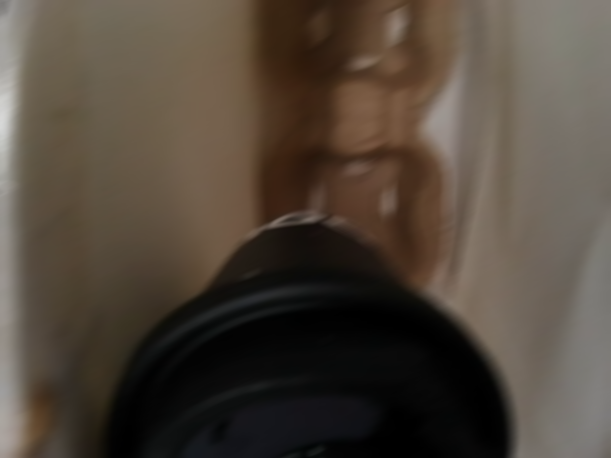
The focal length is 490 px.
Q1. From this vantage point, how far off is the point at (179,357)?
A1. Measured from the camera, the point at (179,357) is 8.1 cm away.

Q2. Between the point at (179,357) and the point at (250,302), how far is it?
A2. The point at (250,302) and the point at (179,357) sit about 1.6 cm from each other.

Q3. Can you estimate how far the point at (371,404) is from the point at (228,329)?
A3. A straight line from the point at (228,329) to the point at (371,404) would be 2.6 cm long.

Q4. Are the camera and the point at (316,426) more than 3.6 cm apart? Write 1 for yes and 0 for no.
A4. 1

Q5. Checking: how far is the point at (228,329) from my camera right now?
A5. Measured from the camera, the point at (228,329) is 8.0 cm away.

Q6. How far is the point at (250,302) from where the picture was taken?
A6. The distance from the camera to the point at (250,302) comes out to 8.0 cm.

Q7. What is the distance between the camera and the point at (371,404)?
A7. The point at (371,404) appears at a camera distance of 7.1 cm.

